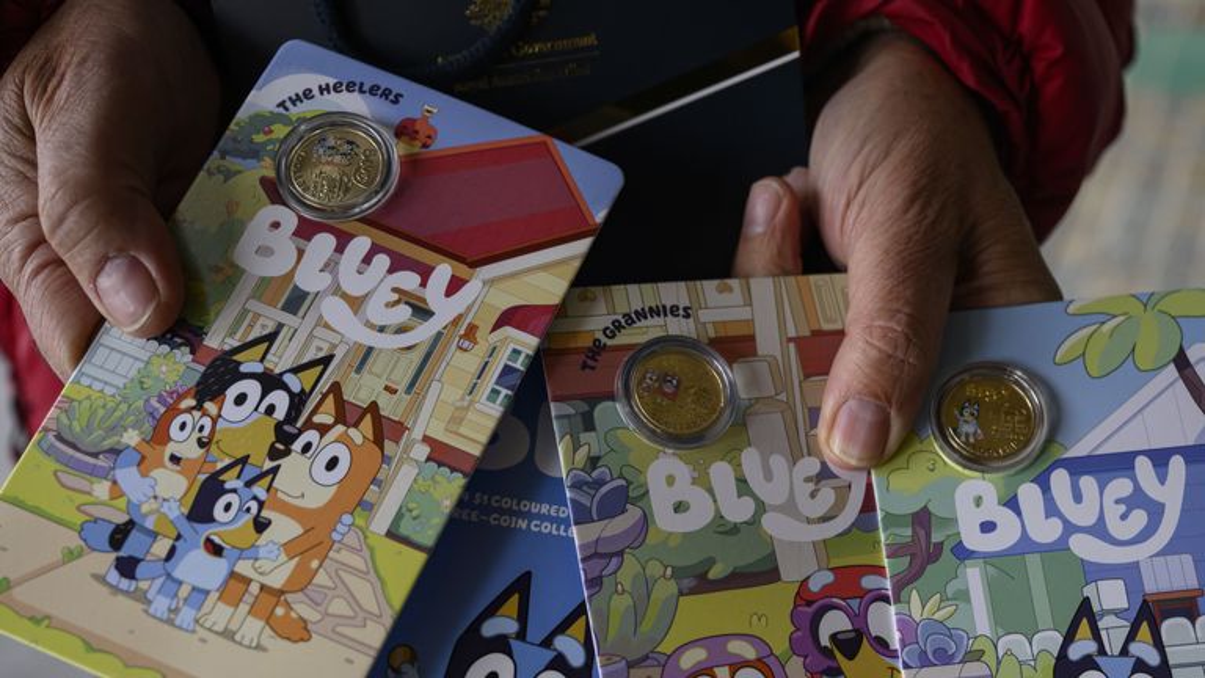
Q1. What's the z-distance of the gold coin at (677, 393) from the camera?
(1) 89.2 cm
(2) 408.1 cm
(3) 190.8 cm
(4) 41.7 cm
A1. 4

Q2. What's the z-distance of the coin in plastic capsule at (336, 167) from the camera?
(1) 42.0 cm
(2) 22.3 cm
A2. 1

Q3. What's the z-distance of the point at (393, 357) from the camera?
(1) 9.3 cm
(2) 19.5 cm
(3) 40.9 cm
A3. 3

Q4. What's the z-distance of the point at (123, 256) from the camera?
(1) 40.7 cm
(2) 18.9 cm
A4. 1

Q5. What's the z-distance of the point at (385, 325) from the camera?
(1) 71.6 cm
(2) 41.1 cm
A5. 2

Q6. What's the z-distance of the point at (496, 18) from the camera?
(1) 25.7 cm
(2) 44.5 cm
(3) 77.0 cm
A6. 2

